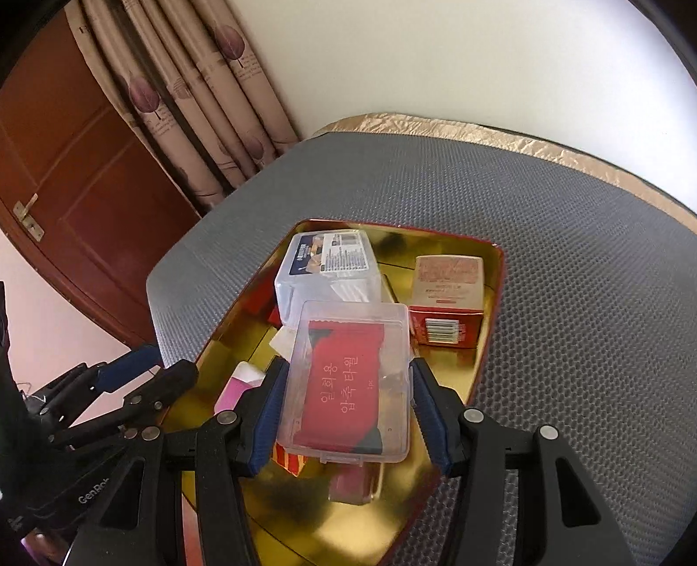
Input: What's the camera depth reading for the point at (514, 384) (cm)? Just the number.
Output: 13.6
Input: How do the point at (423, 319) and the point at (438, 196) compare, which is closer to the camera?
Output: point at (423, 319)
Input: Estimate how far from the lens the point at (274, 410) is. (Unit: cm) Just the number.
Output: 8.8
